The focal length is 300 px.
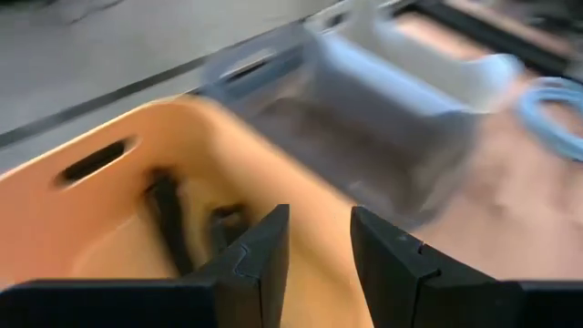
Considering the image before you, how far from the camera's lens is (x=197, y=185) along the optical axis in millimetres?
243

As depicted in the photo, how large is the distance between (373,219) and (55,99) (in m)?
1.891

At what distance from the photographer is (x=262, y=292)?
0.062 metres

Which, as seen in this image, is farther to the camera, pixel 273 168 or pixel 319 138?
pixel 319 138

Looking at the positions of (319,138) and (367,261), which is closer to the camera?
(367,261)

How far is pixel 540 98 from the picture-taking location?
424 millimetres

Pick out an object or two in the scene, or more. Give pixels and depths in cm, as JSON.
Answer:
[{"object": "yellow bin", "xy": [109, 210], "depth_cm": 20.6}]

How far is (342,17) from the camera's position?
1.188ft

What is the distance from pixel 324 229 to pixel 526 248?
0.205 metres

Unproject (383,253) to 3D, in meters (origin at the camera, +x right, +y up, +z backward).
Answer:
(0.023, -0.022, -0.076)

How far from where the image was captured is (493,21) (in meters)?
0.557

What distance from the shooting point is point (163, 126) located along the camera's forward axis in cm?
20.8

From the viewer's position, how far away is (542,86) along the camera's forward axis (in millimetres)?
438

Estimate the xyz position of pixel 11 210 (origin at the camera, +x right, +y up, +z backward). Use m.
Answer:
(-0.150, -0.023, -0.155)

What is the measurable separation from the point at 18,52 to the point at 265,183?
220.4 cm

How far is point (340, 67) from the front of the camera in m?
0.301

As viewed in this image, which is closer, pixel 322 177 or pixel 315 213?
pixel 315 213

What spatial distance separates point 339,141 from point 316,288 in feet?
0.511
